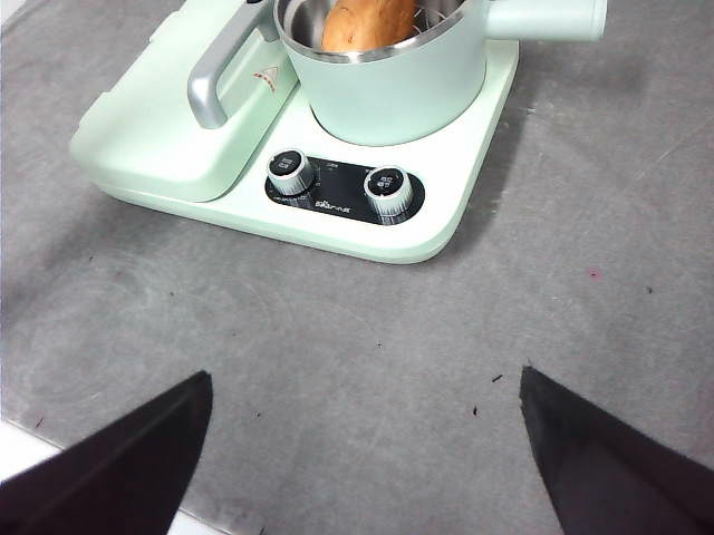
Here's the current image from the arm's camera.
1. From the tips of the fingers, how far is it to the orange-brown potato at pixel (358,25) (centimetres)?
31.0 centimetres.
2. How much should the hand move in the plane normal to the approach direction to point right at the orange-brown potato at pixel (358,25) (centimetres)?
Left 0.5 centimetres / up 10.2 centimetres.
